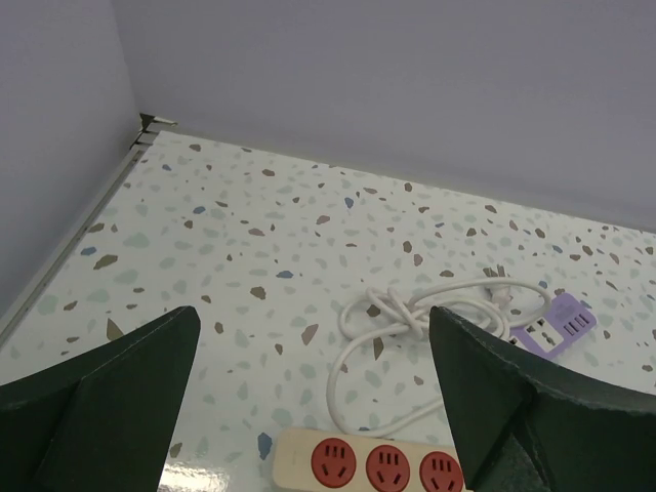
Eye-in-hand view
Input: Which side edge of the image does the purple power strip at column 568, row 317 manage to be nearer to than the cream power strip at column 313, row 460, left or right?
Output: Right
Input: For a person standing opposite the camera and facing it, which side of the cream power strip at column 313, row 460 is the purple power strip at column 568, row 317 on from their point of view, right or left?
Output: Left
